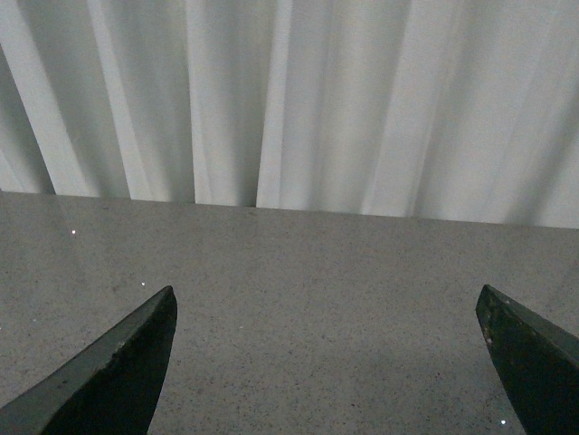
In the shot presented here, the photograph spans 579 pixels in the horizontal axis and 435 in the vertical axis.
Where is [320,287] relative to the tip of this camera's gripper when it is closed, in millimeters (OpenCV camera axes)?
(36, 71, 417)

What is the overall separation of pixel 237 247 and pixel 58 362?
0.286 meters

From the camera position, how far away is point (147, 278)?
52.6cm

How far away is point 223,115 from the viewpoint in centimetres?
61.1

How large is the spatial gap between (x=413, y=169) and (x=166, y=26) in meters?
0.474

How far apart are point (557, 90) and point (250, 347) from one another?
0.591 metres

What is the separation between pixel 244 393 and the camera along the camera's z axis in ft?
1.227

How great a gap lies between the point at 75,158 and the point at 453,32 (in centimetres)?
68.1

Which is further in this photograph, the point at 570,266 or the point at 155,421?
the point at 570,266

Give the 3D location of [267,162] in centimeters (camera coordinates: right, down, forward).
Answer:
(-3.9, -10.8, 65.2)

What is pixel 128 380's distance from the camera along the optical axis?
2.94 inches

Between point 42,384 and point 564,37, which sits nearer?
point 42,384

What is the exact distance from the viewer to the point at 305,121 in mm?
608

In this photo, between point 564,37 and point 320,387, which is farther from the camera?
point 564,37

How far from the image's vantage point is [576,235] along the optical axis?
655mm

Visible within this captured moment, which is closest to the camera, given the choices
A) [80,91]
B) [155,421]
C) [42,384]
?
[42,384]

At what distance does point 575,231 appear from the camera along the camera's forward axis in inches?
26.12

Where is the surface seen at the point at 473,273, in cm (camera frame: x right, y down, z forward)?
(28.4, 7.8, 55.3)

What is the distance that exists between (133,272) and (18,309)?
0.478 ft

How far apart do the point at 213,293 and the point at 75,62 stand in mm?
462

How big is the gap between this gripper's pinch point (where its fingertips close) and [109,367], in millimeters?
55

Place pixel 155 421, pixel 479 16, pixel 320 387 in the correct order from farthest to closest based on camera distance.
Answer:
pixel 479 16, pixel 320 387, pixel 155 421

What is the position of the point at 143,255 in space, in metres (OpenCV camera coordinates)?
(-0.233, 0.051, 0.575)

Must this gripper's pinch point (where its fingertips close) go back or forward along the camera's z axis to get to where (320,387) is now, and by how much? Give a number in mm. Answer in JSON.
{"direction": "forward", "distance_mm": 280}

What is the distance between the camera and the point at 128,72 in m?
0.574

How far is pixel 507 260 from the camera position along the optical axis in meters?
0.583

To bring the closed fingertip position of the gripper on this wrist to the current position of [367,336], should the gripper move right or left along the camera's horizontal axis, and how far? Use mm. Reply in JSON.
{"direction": "right", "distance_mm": 88}
